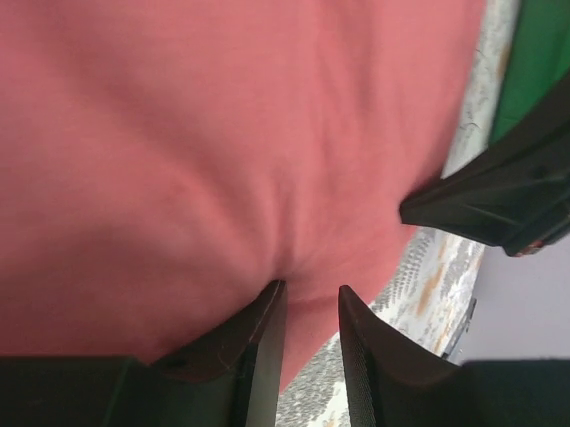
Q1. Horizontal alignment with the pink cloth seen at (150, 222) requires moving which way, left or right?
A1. Left

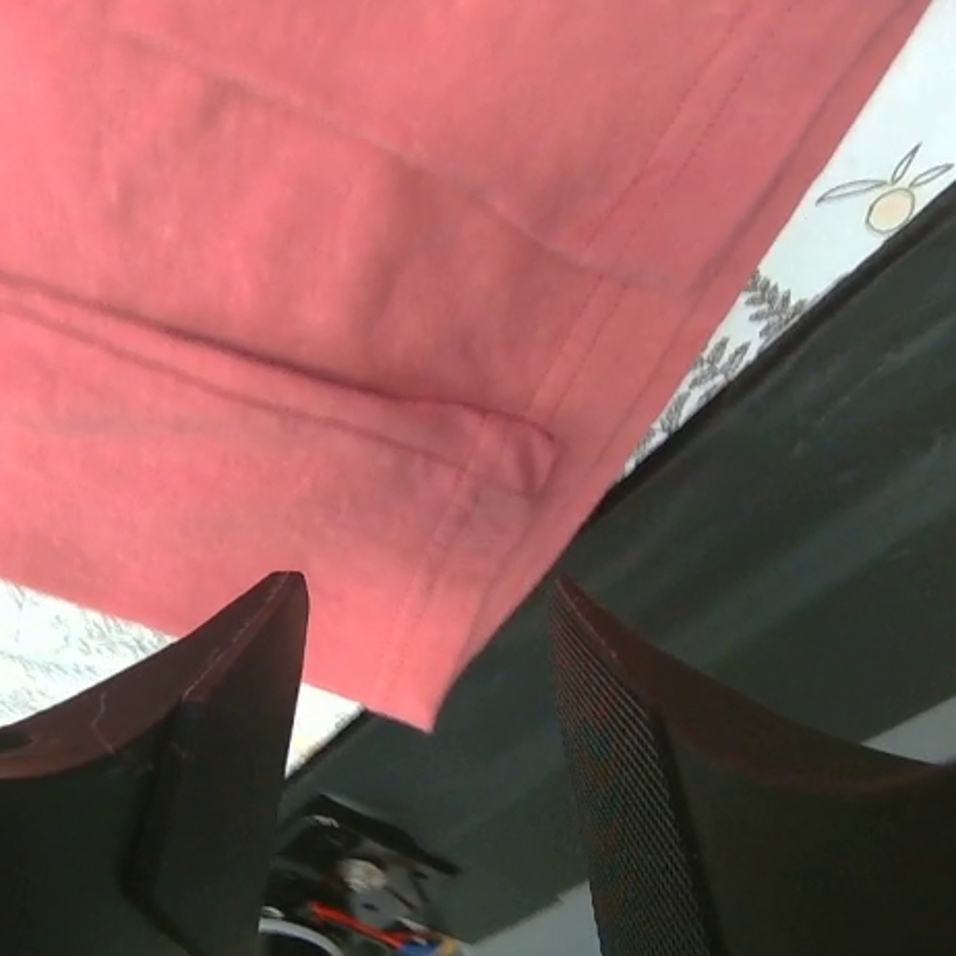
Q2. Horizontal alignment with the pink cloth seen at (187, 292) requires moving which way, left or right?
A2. Left

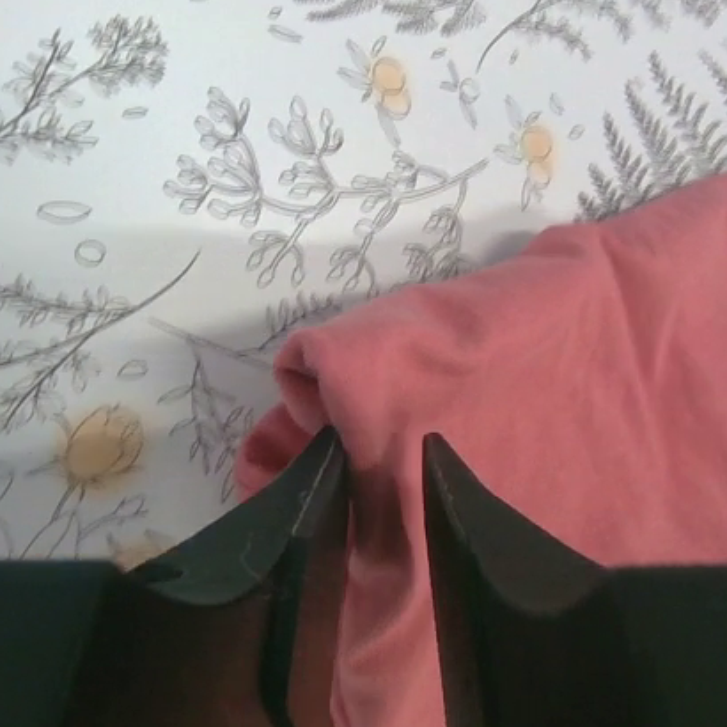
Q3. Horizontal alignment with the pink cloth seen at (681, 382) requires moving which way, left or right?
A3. Right

